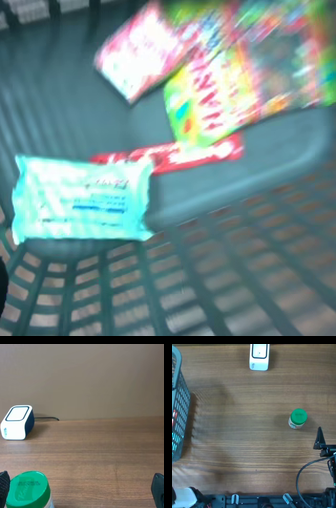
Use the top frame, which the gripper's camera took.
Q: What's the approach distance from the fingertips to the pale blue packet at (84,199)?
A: about 193 millimetres
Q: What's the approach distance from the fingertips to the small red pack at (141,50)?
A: about 241 millimetres
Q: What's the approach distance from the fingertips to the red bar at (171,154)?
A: about 231 millimetres
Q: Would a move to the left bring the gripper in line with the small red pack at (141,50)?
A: yes
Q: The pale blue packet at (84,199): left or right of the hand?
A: left
